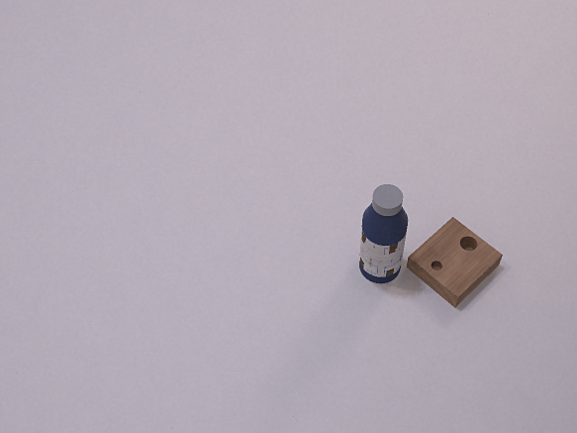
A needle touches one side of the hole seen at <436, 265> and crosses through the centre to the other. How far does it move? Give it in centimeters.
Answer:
1.2
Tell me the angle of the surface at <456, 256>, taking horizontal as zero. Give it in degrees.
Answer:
0
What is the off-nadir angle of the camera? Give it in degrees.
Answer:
35
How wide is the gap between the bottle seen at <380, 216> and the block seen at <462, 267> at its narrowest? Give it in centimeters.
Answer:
0.6
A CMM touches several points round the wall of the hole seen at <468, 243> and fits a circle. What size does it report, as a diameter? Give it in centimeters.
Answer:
2.0
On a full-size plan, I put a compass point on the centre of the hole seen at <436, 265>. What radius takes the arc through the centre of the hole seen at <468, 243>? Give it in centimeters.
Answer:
4.8
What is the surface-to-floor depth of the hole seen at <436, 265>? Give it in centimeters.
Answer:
1.0
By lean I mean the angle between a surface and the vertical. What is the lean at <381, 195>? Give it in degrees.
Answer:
90
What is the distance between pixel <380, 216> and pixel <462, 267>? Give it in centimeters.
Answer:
13.4
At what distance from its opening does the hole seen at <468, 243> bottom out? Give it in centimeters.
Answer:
1.9
